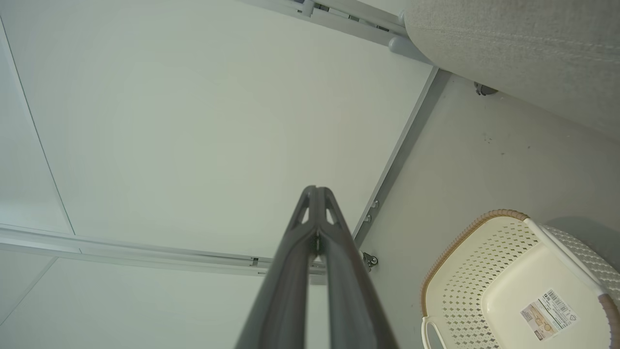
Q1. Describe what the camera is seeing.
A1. A grey gripper points into a tilted view of white panels with metal frames, a pale floor, a cream perforated plastic basket with a label inside, and part of a light grey fabric-covered object.

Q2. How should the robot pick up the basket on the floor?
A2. Grip it firmly by its rim or a handle and lift it slowly so it stays level.

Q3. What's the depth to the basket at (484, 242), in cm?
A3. Depth: 41.7 cm.

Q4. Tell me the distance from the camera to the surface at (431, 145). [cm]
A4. 76.7 cm or so.

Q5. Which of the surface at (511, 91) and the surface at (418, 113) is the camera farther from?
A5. The surface at (418, 113) lies farther out.

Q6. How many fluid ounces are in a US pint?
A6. There are 16 US fluid ounces in a US pint.

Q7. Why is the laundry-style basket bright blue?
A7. It isn't blue; the basket is cream or off-white with a brownish rim.

